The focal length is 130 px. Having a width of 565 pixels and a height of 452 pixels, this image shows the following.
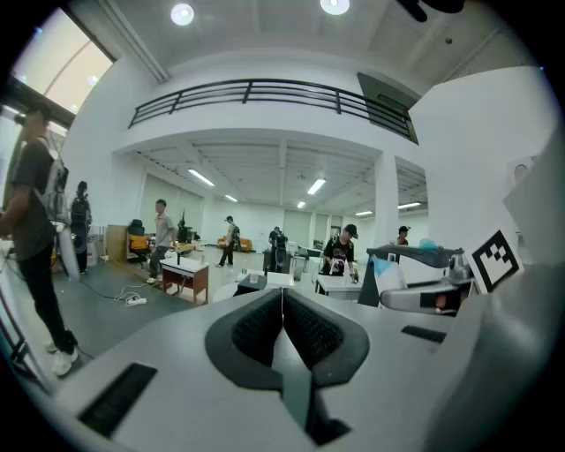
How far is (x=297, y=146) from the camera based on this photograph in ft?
8.025

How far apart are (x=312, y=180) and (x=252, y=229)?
3624 millimetres

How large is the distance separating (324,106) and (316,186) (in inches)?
81.61

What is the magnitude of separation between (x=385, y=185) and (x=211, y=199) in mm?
6845

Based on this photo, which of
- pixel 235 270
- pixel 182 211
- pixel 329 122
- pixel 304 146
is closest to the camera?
pixel 329 122

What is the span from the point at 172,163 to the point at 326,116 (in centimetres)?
458.3

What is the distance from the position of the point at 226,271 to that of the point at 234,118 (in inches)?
160.85

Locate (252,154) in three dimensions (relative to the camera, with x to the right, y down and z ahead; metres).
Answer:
(-0.701, -1.654, 2.972)

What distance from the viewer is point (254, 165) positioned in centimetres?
352.2

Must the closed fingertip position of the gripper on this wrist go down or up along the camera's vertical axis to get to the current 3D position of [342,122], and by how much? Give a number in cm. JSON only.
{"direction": "up", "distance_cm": 161.9}

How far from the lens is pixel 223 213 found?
6.280 m

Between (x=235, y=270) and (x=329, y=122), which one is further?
(x=235, y=270)

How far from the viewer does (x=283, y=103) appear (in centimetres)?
186.5

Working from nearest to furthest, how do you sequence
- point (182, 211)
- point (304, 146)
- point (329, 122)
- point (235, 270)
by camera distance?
1. point (329, 122)
2. point (304, 146)
3. point (235, 270)
4. point (182, 211)

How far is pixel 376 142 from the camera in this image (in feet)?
5.478

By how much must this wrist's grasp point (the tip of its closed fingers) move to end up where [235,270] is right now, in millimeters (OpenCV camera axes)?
(-1581, 1531, 4112)

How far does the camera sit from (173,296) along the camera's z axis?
5.431 feet

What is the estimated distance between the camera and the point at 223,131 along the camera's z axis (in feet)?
5.743

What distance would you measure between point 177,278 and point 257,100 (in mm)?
3336

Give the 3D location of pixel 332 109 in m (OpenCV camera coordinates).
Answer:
(0.905, -2.052, 1.895)

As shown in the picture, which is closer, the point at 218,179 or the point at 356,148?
the point at 356,148

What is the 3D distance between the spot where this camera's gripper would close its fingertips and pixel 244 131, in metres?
2.293

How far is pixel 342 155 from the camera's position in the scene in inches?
100.06

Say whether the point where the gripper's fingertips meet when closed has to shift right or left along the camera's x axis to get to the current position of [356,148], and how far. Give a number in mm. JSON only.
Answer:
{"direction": "right", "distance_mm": 1178}

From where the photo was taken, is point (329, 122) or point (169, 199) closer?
point (329, 122)

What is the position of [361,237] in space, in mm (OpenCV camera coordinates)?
(3647, 661, 5604)

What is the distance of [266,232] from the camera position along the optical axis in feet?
20.762
